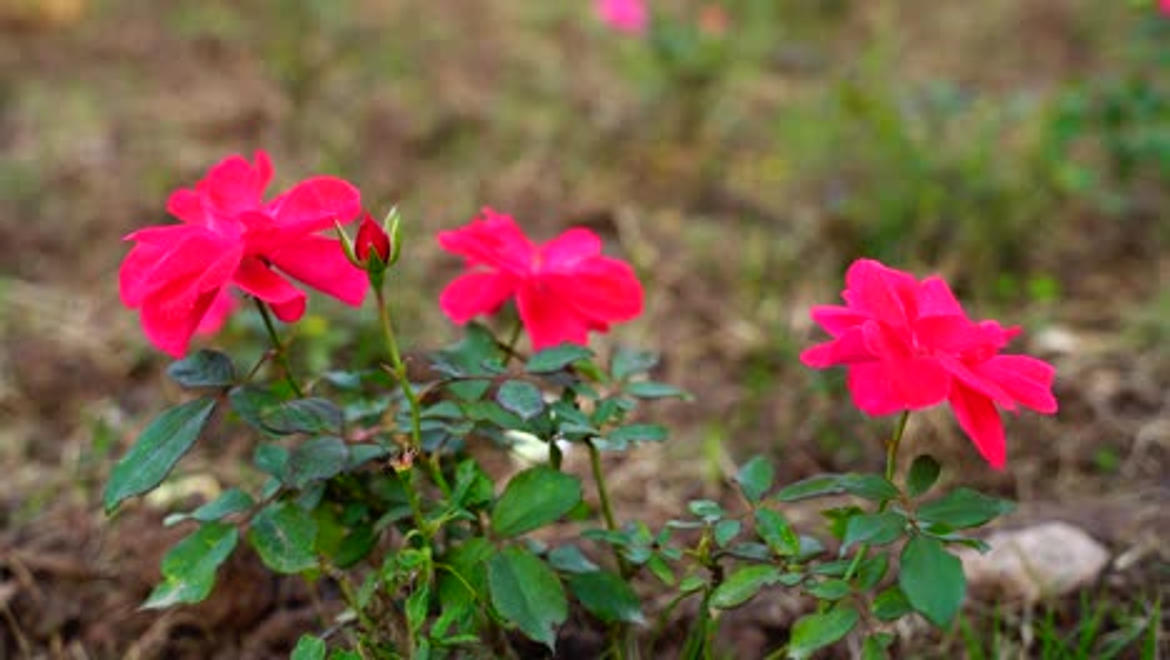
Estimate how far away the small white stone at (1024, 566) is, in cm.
92.7
